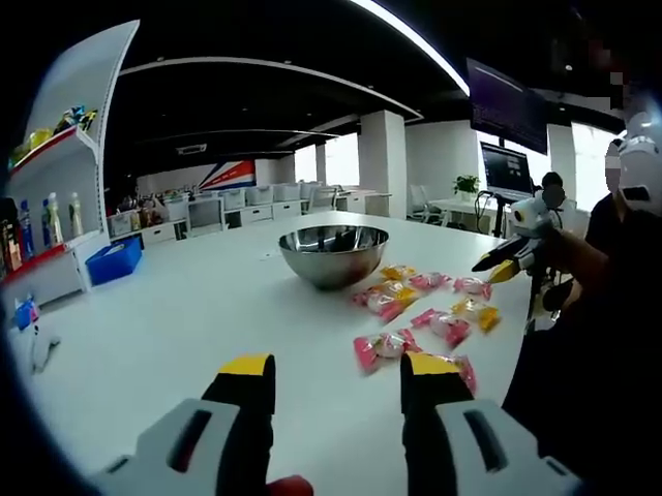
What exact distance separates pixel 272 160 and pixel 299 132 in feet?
5.80

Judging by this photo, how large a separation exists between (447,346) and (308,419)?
0.582ft

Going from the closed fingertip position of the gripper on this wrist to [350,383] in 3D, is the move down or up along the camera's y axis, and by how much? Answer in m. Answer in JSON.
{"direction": "down", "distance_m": 0.081}

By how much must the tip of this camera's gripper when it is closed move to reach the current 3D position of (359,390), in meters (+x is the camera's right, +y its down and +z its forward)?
(0.023, 0.083, 0.056)

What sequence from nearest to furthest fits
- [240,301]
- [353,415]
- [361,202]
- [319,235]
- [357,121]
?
[353,415]
[240,301]
[319,235]
[361,202]
[357,121]

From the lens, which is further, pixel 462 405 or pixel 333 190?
pixel 333 190

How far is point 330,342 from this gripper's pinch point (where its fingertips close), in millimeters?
143

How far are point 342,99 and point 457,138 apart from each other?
2.59 m

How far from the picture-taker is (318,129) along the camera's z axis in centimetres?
507.5

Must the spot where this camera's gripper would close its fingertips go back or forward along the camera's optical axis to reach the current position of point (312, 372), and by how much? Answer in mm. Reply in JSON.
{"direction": "forward", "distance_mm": 81}

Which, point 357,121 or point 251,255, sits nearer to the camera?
point 251,255

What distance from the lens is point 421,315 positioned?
0.28 meters

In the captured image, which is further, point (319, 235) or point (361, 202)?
point (361, 202)

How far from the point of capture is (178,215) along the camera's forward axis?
1.78m

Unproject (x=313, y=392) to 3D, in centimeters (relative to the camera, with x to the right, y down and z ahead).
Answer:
(-2.3, 13.6, 17.9)

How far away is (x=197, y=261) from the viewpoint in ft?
1.83

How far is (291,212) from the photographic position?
2.67m

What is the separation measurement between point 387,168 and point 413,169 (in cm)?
110.4

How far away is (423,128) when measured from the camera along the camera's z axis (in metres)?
4.33

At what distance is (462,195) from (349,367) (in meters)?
3.01

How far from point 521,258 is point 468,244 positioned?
37.7 cm

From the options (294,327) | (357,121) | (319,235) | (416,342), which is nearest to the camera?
(416,342)

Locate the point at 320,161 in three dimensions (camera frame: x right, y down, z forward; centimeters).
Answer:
(-52.6, -262.2, 596.4)

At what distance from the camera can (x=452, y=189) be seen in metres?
4.21

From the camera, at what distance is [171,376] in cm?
16.7

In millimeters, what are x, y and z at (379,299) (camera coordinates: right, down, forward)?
(60, 70, 313)

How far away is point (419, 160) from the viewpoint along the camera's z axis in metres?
4.62
